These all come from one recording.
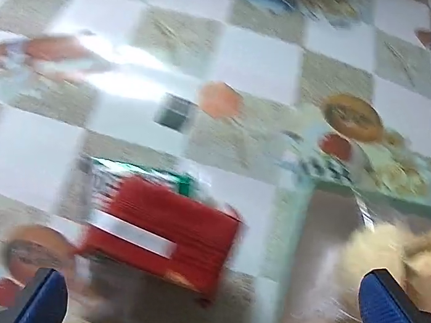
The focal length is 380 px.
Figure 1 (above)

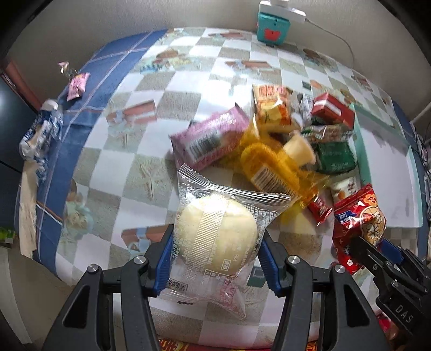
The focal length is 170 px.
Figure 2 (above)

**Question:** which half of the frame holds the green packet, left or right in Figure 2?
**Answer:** Right.

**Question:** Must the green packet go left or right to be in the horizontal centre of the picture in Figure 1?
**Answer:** Right.

